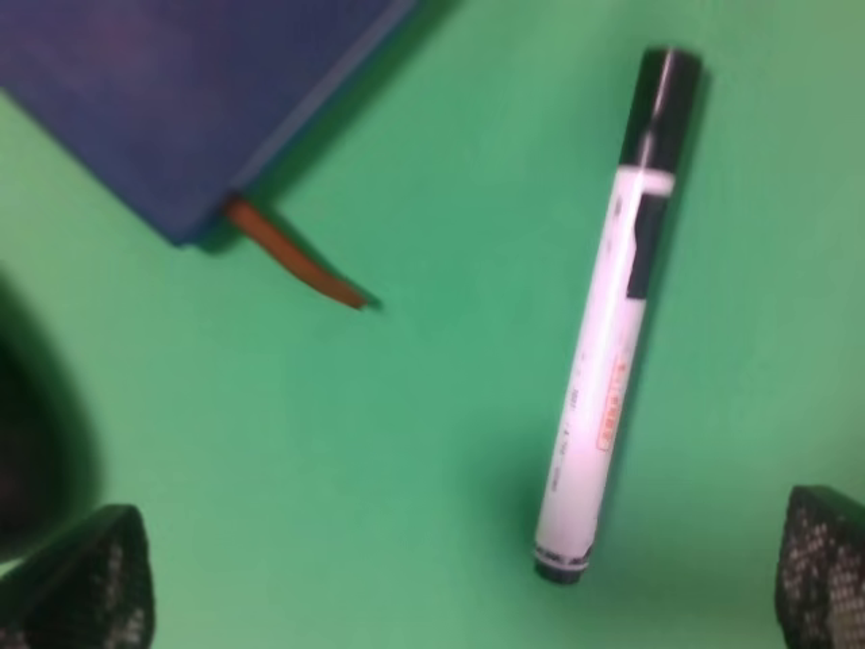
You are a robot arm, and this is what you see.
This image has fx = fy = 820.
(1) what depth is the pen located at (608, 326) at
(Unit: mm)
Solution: 222mm
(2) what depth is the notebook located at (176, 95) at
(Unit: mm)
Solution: 220mm
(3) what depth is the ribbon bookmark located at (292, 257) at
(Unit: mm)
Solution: 222mm
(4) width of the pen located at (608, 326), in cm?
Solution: 1.5cm
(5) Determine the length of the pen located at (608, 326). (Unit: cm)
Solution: 14.7cm
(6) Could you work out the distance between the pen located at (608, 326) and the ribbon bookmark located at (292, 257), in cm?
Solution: 8.7cm
